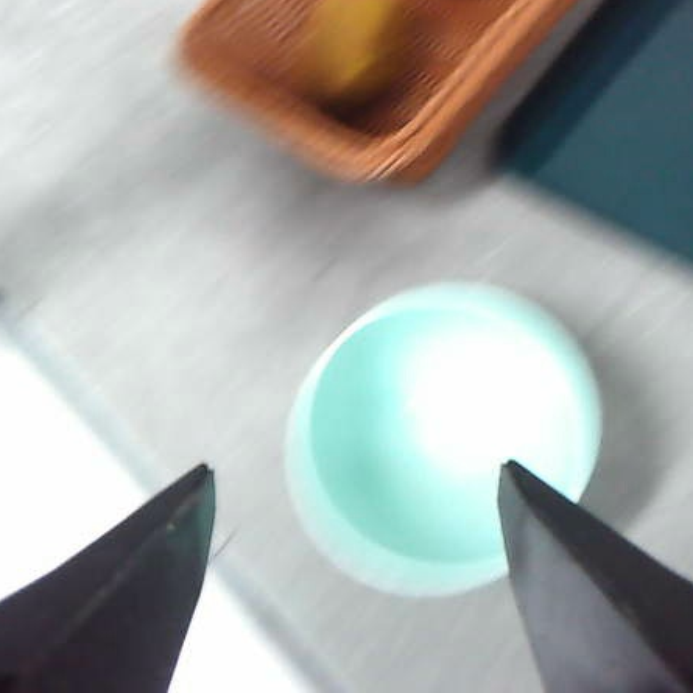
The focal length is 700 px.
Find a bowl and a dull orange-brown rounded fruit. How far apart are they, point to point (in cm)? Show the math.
Bowl: at (443, 436), depth ≈ 33.1 cm
Dull orange-brown rounded fruit: at (357, 38), depth ≈ 37.9 cm
Offset across the image ≈ 21.1 cm
Depth offset = 37.9 − 33.1 = 4.8 cm
Distance = √(offset across the image² + depth offset²) = √(21.1² + 4.8²) = 21.6 cm
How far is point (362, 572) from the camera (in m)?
0.320
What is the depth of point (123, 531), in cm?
9.6
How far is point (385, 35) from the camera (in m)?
0.382
